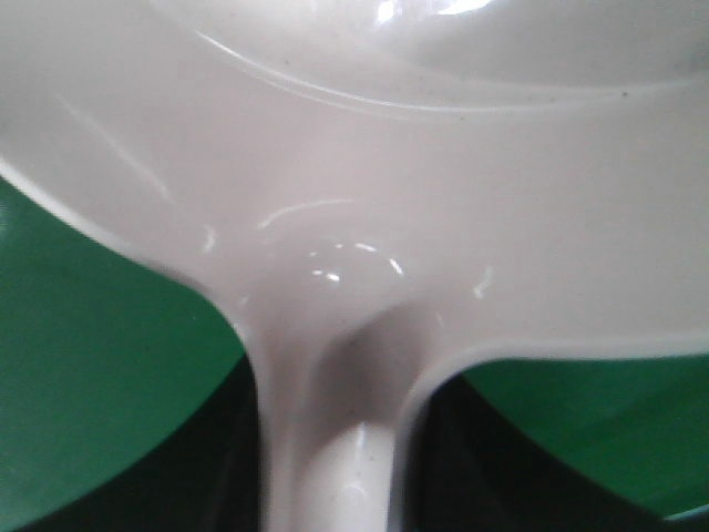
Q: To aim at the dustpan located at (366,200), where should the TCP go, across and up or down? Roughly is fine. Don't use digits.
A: right: one centimetre, up: four centimetres
